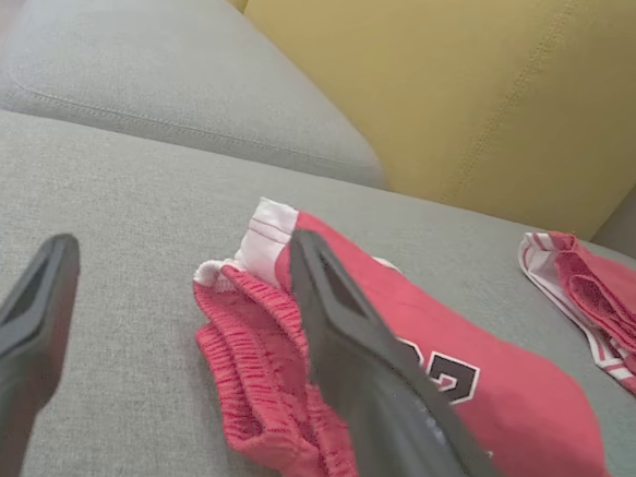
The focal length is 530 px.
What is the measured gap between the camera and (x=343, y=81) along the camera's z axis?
101.8cm

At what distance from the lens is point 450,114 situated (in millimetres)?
780

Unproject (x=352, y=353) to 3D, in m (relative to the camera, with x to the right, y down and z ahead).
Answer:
(0.005, 0.016, 0.082)

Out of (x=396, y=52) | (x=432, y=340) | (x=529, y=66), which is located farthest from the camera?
(x=396, y=52)

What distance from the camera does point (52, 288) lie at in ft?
0.27

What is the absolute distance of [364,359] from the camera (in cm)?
8.0

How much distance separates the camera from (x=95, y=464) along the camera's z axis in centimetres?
19.4

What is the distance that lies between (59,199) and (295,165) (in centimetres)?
42.5

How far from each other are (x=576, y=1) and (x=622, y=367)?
466 millimetres

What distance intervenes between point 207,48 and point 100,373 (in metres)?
0.69

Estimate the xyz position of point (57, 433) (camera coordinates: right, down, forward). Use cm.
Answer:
(-10.0, 7.8, 19.5)

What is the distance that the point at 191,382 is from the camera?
0.24m

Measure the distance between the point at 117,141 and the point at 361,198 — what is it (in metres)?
0.23

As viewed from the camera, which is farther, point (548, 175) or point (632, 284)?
point (548, 175)

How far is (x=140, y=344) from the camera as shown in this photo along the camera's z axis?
0.810ft

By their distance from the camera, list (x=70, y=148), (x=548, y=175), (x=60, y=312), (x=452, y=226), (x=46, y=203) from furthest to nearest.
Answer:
(x=548, y=175), (x=452, y=226), (x=70, y=148), (x=46, y=203), (x=60, y=312)

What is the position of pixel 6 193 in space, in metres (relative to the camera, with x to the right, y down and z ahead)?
(-0.188, -0.026, 0.292)

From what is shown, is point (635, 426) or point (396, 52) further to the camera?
point (396, 52)

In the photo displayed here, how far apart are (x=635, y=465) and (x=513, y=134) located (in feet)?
1.57

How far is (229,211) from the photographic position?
0.39 metres

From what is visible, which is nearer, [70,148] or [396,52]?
[70,148]

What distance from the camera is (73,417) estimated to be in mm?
203

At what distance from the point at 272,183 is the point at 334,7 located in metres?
0.76
